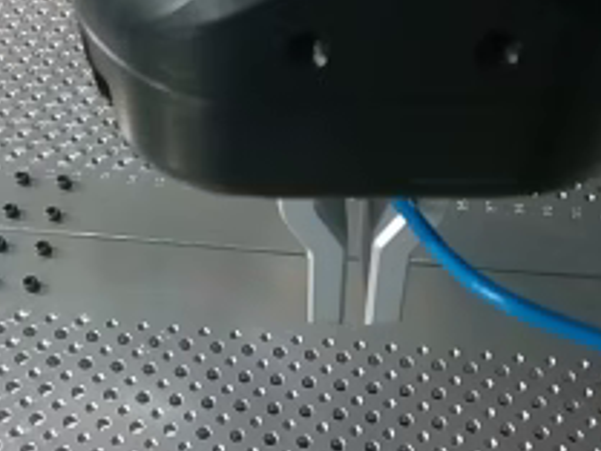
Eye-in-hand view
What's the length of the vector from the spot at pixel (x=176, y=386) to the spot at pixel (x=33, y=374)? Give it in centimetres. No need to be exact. 9 cm
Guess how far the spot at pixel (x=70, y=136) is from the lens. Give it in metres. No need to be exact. 0.66 m
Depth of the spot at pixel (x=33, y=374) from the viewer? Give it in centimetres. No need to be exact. 53 cm
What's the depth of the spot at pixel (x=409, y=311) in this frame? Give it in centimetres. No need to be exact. 57 cm
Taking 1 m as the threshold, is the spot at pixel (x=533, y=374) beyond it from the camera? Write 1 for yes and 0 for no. 0
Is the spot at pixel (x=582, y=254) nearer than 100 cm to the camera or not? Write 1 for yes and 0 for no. 1
